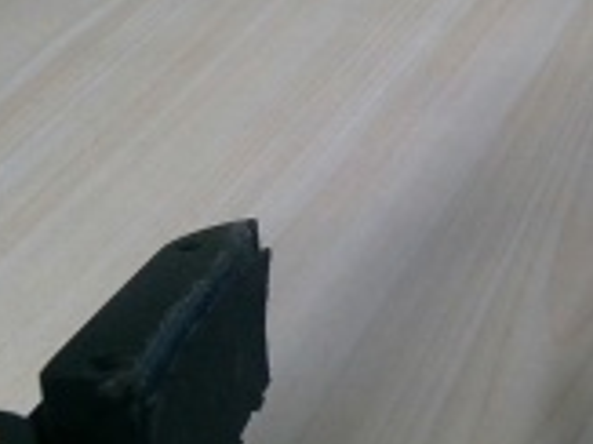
Give me the range from the camera to the point at [143, 198].
(1) 19.9 cm
(2) 34.5 cm
=> 1
Could you work out the distance between the point at [576, 300] and the point at [532, 260], in centimeters?
=> 1.4 cm
ok so the point at [332, 27] and the point at [591, 282], which one is further away from the camera in this shot
(1) the point at [332, 27]
(2) the point at [591, 282]
=> 1
How far is the point at [576, 300] from me, looking through this camera?
(1) 8.4 cm
(2) 16.7 cm
=> 2
Would you say the point at [223, 358] lies more than 4 cm from where the camera is?
(1) No
(2) Yes
=> 2
For this image, is the point at [532, 260] less than 9.3 cm away from the camera?
(1) No
(2) Yes
=> 1
